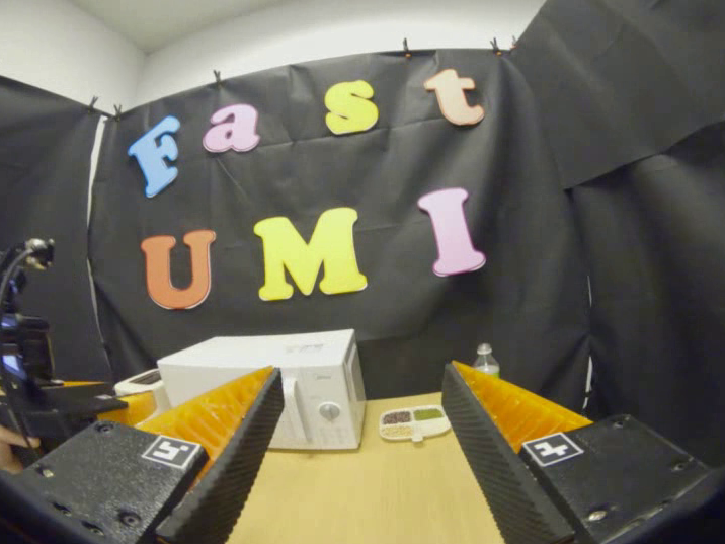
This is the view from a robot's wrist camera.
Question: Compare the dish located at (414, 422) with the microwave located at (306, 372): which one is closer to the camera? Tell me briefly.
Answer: The microwave.

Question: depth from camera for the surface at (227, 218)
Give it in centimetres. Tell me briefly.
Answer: Roughly 108.6 cm from the viewpoint.

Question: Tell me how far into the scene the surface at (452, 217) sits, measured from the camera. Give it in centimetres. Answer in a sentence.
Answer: It's about 102.1 cm away.

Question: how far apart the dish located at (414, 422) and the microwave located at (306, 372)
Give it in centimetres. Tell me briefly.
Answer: Just about 33.3 cm.

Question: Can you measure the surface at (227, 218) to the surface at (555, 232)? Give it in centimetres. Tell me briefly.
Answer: 115.0 cm

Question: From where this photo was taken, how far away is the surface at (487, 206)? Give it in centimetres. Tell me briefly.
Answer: Close to 100.2 cm.

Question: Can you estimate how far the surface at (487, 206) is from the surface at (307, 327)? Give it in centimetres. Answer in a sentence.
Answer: I'd say 75.4 cm.

